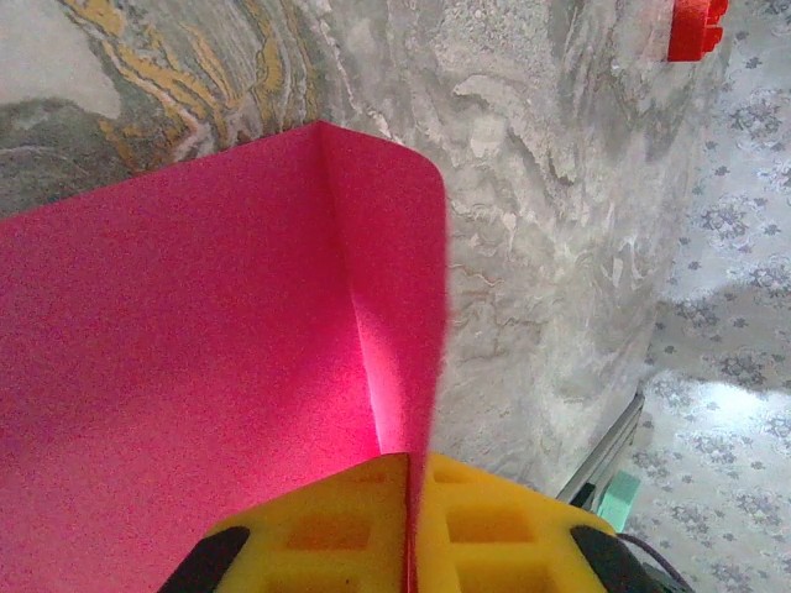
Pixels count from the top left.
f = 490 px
What is the distance between the camera and the red block in centimeters?
roughly 29.5 cm
What is the distance between the camera and the paper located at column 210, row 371 in centimeters?
roughly 10.3 cm
Calculate the gripper-frame translation, excluding approach, that aligns the gripper with the paper. Use centimeters.
4.2 cm left, then 1.3 cm up
Please give the horizontal and the vertical move that line up the jaws with the red block. Use centimeters.
17.5 cm right, then 9.4 cm up
